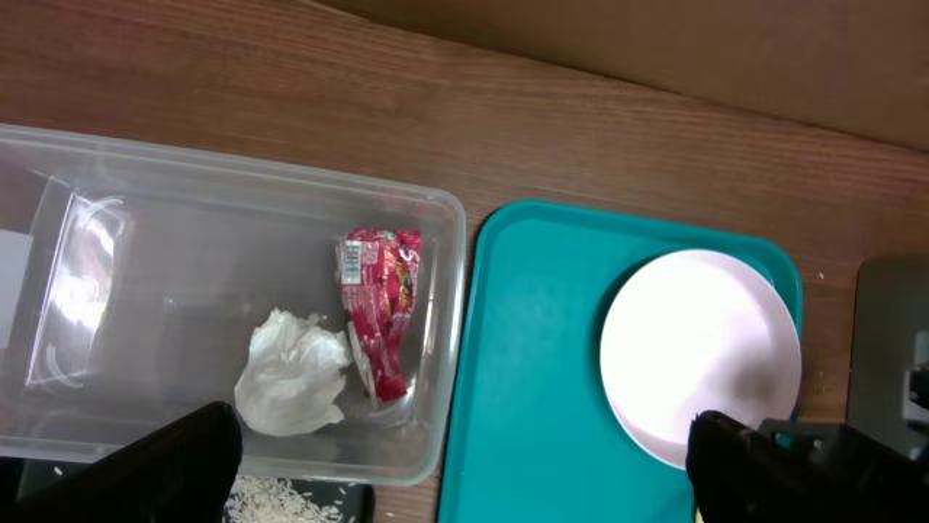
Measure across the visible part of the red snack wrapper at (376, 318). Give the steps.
Real size ≈ 12.7 cm
Edge pixels: (373, 397), (381, 230)
Size in the image = sqrt((381 - 373)^2 + (397 - 230)^2) = 167 px
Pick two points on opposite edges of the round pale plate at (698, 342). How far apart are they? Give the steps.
Real size ≈ 18.3 cm
Edge pixels: (607, 392), (786, 308)
Size in the image = sqrt((786 - 607)^2 + (392 - 308)^2) = 198 px
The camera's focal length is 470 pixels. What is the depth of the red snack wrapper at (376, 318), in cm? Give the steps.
Distance = focal length * real size / size in the image = 470 * 12.7 / 167 = 35.7 cm
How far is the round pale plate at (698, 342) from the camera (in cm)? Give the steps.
Distance = focal length * real size / size in the image = 470 * 18.3 / 198 = 43.4 cm
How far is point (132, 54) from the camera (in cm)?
39.9
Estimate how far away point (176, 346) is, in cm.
37.2
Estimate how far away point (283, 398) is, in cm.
33.1
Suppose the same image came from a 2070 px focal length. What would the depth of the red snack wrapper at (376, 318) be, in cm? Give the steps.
Distance = focal length * real size / size in the image = 2070 * 12.7 / 167 = 157.4 cm
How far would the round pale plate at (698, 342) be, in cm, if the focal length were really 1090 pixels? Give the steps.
Distance = focal length * real size / size in the image = 1090 * 18.3 / 198 = 100.7 cm
